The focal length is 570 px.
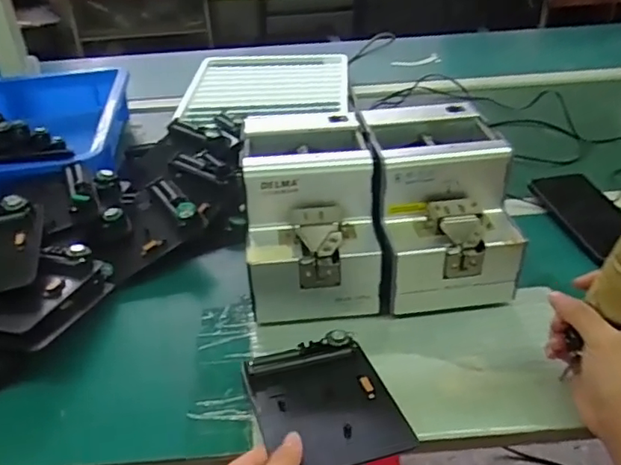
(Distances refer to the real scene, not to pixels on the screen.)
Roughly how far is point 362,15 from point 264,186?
1.51 m

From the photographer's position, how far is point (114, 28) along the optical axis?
244.4cm

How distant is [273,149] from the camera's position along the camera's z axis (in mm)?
610

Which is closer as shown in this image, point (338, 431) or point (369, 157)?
point (338, 431)

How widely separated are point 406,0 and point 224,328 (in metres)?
1.54

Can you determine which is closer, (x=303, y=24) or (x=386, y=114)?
(x=386, y=114)

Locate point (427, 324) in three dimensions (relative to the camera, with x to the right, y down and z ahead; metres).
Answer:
(0.116, 0.091, 0.569)

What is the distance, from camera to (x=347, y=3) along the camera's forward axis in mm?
2265

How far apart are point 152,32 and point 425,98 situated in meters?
1.79

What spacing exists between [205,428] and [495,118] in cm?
74.5

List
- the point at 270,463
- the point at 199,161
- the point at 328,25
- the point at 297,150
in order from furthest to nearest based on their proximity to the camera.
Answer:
the point at 328,25, the point at 199,161, the point at 297,150, the point at 270,463

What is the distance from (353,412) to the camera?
460 mm

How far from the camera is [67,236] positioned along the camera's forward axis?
634mm

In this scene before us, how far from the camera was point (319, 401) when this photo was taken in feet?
1.55

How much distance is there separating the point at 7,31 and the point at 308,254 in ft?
2.56

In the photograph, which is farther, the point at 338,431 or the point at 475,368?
the point at 475,368

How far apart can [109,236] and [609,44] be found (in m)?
1.17

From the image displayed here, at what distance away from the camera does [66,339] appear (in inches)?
21.73

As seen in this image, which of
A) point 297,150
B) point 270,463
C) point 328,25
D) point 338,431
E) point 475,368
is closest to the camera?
point 270,463

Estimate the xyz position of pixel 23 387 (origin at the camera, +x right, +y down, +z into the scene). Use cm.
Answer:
(-25.7, 13.9, 51.0)

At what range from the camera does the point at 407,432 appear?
44.3cm

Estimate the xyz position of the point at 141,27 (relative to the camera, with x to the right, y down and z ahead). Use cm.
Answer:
(-73.3, -88.8, 247.1)

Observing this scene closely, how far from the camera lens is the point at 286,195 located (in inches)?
21.49
